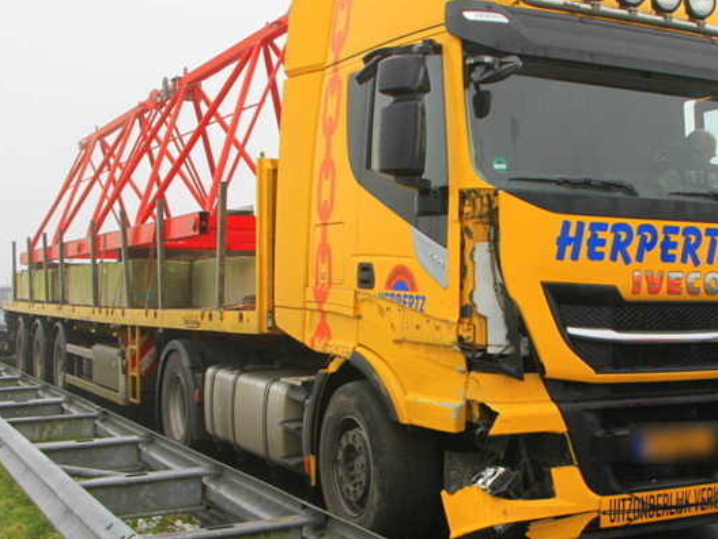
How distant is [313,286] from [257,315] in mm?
948

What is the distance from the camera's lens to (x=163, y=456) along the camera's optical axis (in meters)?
5.66

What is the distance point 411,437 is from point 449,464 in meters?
0.33

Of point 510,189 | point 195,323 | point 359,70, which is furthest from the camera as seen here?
point 195,323

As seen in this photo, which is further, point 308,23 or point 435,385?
point 308,23

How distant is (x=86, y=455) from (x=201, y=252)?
10.3 feet

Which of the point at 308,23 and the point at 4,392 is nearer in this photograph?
the point at 308,23

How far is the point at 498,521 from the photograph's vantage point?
4.12 meters

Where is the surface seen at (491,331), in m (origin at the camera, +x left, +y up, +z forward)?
(-0.60, -0.28, 4.22)

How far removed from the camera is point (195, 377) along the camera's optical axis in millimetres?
8212

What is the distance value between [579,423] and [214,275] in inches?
174

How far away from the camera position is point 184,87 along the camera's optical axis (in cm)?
1119

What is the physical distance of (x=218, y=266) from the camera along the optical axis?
760 centimetres

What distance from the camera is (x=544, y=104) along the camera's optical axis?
4666 mm

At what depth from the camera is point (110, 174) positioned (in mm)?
13492

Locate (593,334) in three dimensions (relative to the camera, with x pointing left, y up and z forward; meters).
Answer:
(-1.10, -0.30, 4.32)

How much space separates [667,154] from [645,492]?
1.76 m

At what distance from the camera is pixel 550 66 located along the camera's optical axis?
15.5ft

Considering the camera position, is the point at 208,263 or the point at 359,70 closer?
the point at 359,70

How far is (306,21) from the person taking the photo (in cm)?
626

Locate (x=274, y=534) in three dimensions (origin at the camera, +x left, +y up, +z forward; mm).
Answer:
(331, -1039, 3693)

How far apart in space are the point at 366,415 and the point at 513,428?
3.93ft

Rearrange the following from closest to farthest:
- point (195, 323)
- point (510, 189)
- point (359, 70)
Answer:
point (510, 189) → point (359, 70) → point (195, 323)
